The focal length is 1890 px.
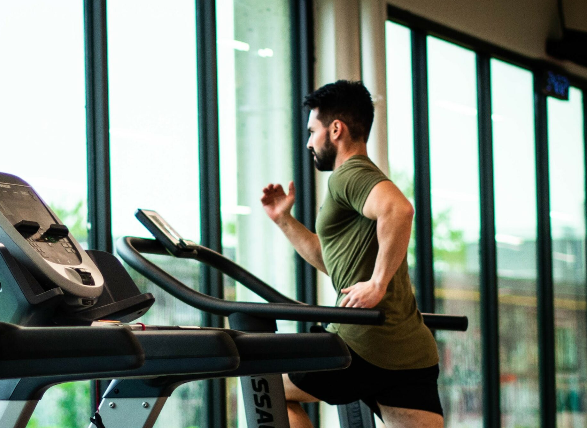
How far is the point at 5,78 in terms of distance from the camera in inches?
259

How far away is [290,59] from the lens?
8.92 m

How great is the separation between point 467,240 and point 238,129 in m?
2.73

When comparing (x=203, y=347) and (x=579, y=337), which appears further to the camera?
(x=579, y=337)

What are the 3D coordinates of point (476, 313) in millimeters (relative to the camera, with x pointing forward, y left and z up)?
(10939, -1058, -577)

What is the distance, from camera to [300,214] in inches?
347

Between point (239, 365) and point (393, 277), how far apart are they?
1.83m

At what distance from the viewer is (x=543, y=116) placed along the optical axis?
11.9 meters

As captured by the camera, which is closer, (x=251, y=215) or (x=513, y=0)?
(x=251, y=215)

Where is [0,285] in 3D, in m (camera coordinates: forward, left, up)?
(3.19, 0.49, -0.12)

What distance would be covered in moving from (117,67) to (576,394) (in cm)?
589

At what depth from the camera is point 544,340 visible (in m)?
11.7

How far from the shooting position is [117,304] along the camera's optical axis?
356 cm

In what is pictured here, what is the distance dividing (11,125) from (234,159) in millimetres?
1876

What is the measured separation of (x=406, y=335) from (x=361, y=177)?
1.38ft

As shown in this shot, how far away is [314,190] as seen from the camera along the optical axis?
8.81m

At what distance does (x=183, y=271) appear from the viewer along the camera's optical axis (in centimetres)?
787

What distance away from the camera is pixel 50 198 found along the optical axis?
6755mm

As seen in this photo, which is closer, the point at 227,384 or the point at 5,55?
the point at 5,55

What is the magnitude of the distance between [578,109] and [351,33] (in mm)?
4300

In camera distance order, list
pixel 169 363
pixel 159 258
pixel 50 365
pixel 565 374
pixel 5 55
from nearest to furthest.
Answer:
pixel 50 365
pixel 169 363
pixel 5 55
pixel 159 258
pixel 565 374

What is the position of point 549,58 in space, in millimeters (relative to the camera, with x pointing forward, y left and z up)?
(11929, -1614, 979)

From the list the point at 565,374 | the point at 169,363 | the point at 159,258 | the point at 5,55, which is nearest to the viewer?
the point at 169,363
